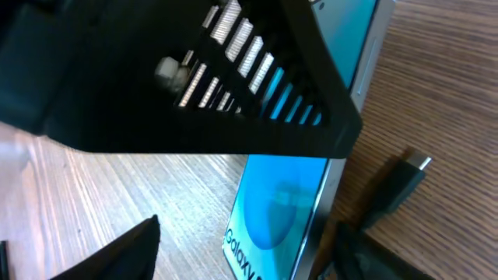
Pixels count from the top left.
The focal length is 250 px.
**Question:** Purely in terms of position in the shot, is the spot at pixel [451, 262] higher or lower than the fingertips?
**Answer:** The spot at pixel [451, 262] is lower in the shot.

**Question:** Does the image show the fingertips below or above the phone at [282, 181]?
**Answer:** The fingertips appear below the phone at [282, 181] in the image.

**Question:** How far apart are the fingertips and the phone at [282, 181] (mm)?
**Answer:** 28mm from the fingertips.

